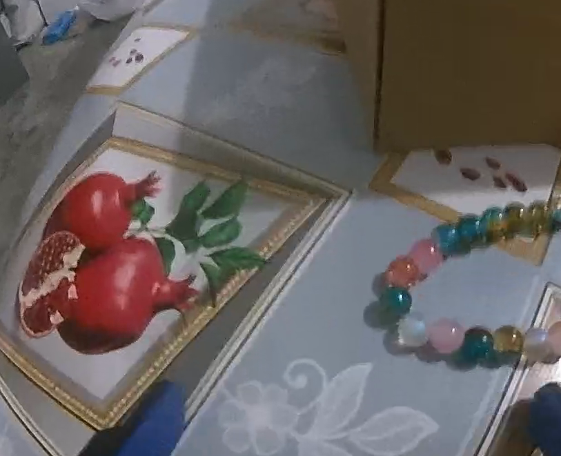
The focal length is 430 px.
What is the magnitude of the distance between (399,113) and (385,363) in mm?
83

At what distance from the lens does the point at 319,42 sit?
20.7cm

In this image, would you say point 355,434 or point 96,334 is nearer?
point 355,434

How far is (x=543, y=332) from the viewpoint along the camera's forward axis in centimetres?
10.6

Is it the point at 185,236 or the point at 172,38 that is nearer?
the point at 185,236

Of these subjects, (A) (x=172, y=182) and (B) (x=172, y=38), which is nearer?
(A) (x=172, y=182)

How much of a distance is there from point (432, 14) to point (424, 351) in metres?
0.098

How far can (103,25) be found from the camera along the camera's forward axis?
1323mm

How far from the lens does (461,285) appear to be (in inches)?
4.79

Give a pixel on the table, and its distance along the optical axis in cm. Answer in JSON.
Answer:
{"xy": [282, 333], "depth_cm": 12.3}

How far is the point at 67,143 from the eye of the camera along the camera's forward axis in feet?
0.640

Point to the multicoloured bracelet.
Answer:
[463,285]

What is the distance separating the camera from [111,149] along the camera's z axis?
0.181m

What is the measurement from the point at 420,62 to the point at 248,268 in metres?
0.085

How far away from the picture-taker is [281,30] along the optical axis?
0.218m

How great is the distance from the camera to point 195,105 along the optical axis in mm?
189

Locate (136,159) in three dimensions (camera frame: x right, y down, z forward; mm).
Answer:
(-62, -30, 174)

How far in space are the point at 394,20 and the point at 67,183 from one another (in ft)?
0.489

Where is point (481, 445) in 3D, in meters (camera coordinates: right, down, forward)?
(0.053, 0.058, 0.094)
